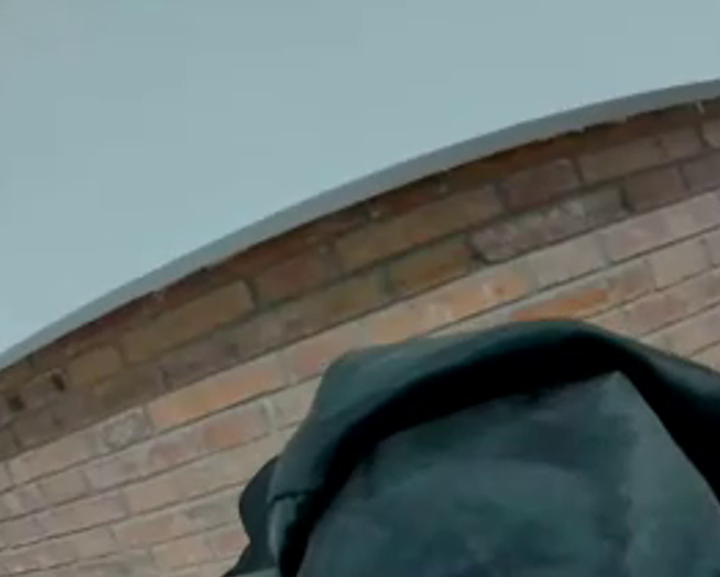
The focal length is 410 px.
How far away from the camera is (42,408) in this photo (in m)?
0.59

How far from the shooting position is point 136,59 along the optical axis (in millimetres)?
450

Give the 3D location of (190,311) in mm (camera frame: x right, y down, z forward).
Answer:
(-245, 29, 580)

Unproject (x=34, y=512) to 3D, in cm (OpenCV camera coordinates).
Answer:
(-61.8, 39.4, 58.7)

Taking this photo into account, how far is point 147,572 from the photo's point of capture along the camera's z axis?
1.872 feet

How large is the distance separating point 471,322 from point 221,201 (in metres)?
0.35

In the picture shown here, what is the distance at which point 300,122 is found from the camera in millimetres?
440

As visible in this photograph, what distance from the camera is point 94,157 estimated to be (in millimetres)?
451

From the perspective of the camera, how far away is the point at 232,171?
1.451 ft

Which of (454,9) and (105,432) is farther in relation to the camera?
(105,432)

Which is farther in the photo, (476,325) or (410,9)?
(476,325)

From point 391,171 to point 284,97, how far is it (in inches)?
5.57

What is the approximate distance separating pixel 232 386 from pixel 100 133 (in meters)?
0.38

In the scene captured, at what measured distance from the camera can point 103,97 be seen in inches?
17.79

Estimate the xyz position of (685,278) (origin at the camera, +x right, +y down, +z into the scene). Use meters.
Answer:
(0.496, -0.031, 0.544)

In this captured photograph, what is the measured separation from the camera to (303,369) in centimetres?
56.8

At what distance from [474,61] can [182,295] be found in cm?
48.2

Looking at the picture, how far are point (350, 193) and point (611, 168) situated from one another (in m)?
0.39

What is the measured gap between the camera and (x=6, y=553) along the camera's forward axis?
58.9cm

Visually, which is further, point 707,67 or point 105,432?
point 105,432

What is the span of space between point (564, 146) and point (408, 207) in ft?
0.80
